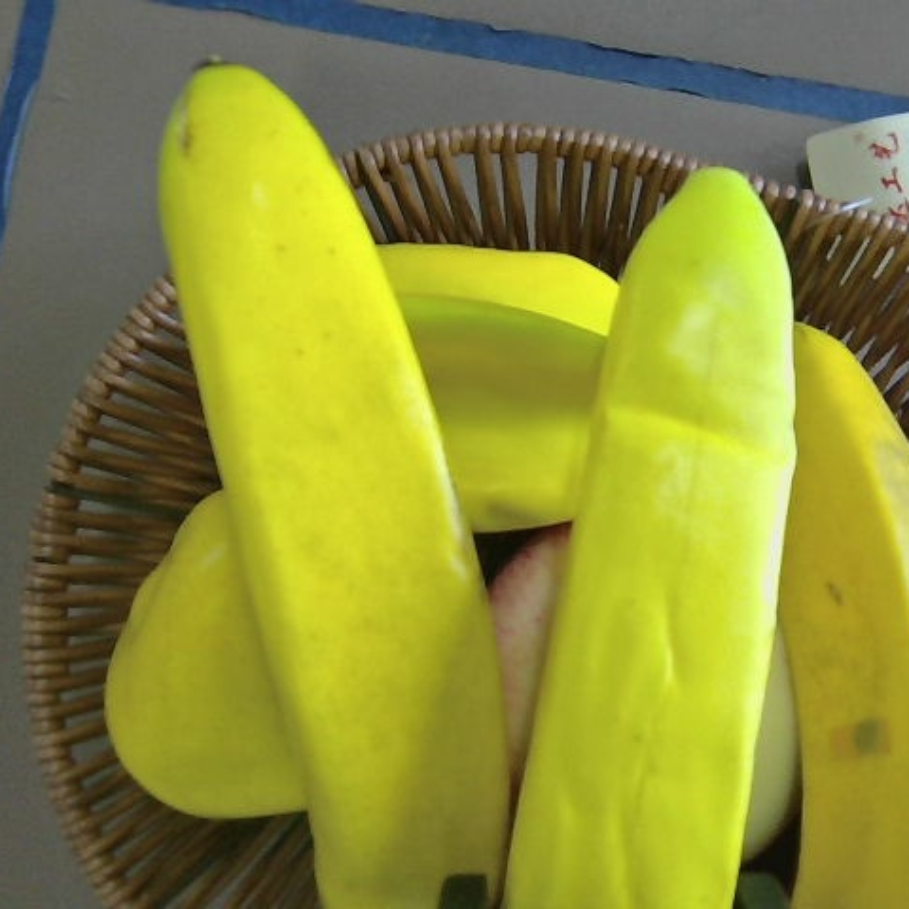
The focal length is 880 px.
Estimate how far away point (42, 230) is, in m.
0.255
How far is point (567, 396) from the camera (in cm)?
17.3
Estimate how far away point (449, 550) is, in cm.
14.0
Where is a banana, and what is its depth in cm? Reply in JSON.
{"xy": [351, 534], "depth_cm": 13.8}
